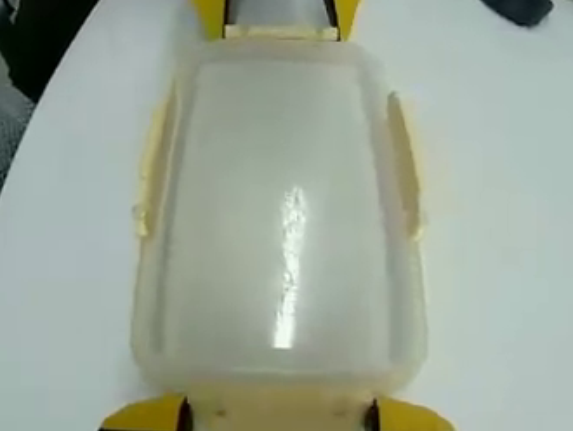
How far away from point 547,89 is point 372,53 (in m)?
0.14

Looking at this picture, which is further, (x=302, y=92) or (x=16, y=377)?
(x=302, y=92)

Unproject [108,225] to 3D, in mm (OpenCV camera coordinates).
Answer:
(-80, 4, 151)

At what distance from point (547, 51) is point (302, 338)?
0.30m

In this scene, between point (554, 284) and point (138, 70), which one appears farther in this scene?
point (138, 70)

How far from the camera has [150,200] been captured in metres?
0.14

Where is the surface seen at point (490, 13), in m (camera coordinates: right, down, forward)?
(0.175, -0.173, 0.242)

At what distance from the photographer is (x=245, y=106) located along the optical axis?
0.586 feet

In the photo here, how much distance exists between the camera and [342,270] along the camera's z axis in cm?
14.7

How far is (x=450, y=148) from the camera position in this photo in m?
0.18

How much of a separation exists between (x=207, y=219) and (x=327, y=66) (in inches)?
4.33

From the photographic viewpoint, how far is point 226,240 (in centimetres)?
15.0

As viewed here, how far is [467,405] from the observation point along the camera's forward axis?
12.7cm

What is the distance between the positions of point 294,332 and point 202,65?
0.15m

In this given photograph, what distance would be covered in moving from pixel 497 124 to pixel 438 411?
16.1cm

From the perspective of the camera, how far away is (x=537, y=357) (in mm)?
135

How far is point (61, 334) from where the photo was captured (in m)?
0.13

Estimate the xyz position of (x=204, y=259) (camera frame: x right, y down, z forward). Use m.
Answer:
(-0.034, 0.018, 0.146)

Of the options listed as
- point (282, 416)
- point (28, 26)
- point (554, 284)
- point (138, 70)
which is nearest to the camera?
point (282, 416)

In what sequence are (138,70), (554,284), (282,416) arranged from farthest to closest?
(138,70) > (554,284) > (282,416)

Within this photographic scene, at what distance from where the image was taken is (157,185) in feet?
0.49

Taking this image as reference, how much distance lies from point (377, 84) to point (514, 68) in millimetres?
122

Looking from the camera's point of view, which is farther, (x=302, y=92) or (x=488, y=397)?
(x=302, y=92)
